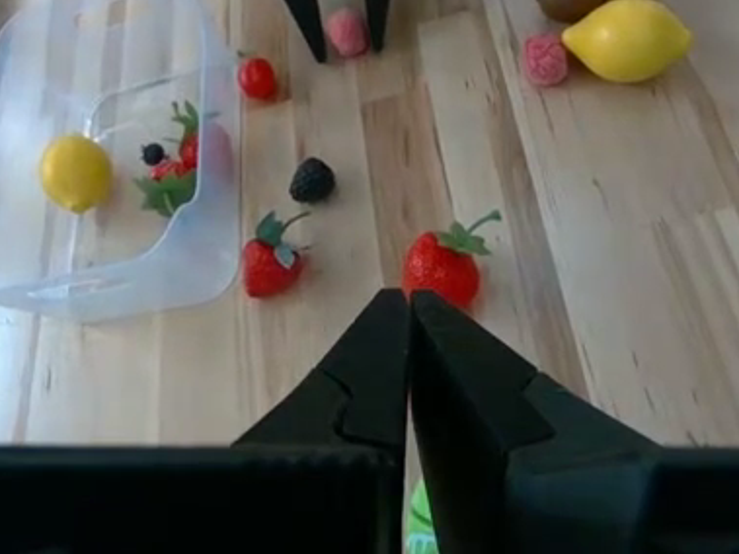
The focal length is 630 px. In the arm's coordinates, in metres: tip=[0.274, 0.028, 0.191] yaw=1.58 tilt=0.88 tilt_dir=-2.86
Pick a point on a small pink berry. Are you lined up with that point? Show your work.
Small pink berry: pixel (543, 47)
Spot straight below the gripper: (524, 455)
Gap right in the image ≈ 0.037 m
Gap up in the image ≈ 0.204 m
Image right, in the arm's axes = (cos(yaw), sin(yaw)) = (cos(1.58), sin(1.58)) = (-0.009, 1.000)
Image up, in the arm's axes = (-sin(yaw), cos(yaw)) = (-1.000, -0.009)
Move = gap right · image right + gap up · image up = 0.037 · (-0.009, 1.000) + 0.204 · (-1.000, -0.009) = (-0.204, 0.035) m
Goal = tip + move = (0.274, 0.028) + (-0.204, 0.035) = (0.070, 0.063) m
Length of the move = √((-0.204)² + 0.035²) = 0.207 m
Lined up (within 0.02 m)? 0.207 ≥ 0.02, so no
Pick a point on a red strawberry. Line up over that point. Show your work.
Red strawberry: pixel (270, 256)
Spot straight below the gripper: (524, 455)
Gap right in the image ≈ -0.118 m
Gap up in the image ≈ 0.102 m
Image right, in the arm's axes = (cos(yaw), sin(yaw)) = (cos(1.58), sin(1.58)) = (-0.009, 1.000)
Image up, in the arm's axes = (-sin(yaw), cos(yaw)) = (-1.000, -0.009)
Move = gap right · image right + gap up · image up = -0.118 · (-0.009, 1.000) + 0.102 · (-1.000, -0.009) = (-0.101, -0.119) m
Goal = tip + move = (0.274, 0.028) + (-0.101, -0.119) = (0.173, -0.091) m
Length of the move = √((-0.101)² + (-0.119)²) = 0.156 m
Lined up before the move (within 0.02 m)? 0.156 ≥ 0.02, so no
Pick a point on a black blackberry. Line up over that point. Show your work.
Black blackberry: pixel (312, 184)
Spot straight below the gripper: (524, 455)
Gap right in the image ≈ -0.096 m
Gap up in the image ≈ 0.143 m
Image right, in the arm's axes = (cos(yaw), sin(yaw)) = (cos(1.58), sin(1.58)) = (-0.009, 1.000)
Image up, in the arm's axes = (-sin(yaw), cos(yaw)) = (-1.000, -0.009)
Move = gap right · image right + gap up · image up = -0.096 · (-0.009, 1.000) + 0.143 · (-1.000, -0.009) = (-0.142, -0.097) m
Goal = tip + move = (0.274, 0.028) + (-0.142, -0.097) = (0.132, -0.069) m
Length of the move = √((-0.142)² + (-0.097)²) = 0.172 m
Lined up before the move (within 0.02 m)? 0.172 ≥ 0.02, so no
